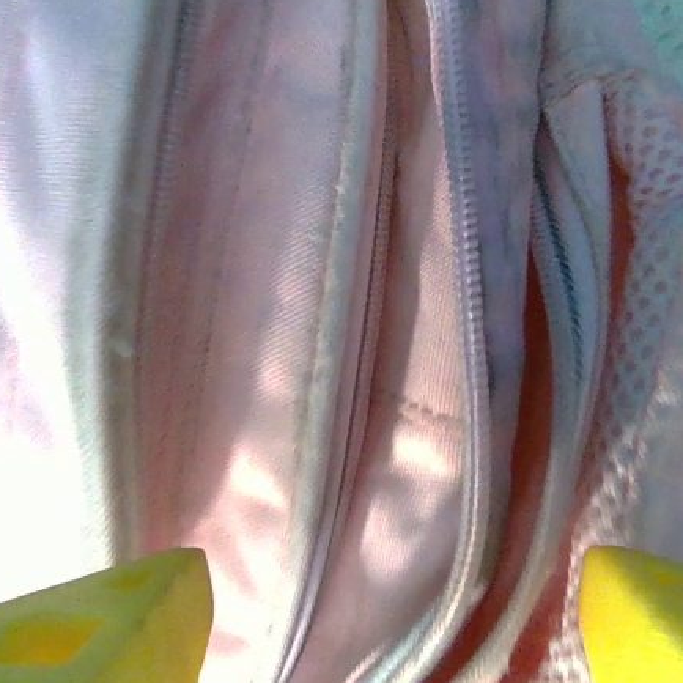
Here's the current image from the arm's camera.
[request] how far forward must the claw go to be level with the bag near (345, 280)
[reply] 3 centimetres
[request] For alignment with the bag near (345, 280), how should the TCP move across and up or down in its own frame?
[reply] left 1 centimetre and up 4 centimetres
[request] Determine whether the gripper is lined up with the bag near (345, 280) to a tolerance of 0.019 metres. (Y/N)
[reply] N
